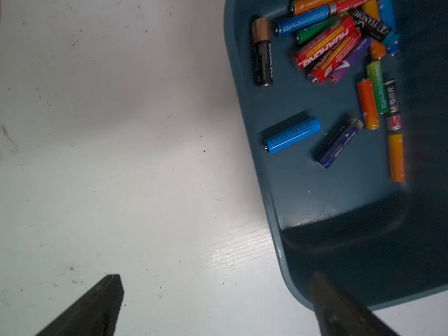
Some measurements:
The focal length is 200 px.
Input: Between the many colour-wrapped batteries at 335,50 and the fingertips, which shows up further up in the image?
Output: The many colour-wrapped batteries at 335,50
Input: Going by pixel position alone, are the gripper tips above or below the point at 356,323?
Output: Above
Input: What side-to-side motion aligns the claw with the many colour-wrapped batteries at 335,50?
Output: Right by 96 millimeters
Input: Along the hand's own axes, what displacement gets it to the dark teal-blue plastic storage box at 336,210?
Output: Right by 121 millimeters, down by 38 millimeters and forward by 102 millimeters
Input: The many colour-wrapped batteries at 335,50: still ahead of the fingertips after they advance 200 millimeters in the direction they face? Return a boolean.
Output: False
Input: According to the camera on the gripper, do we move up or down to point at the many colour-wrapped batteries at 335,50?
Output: Up
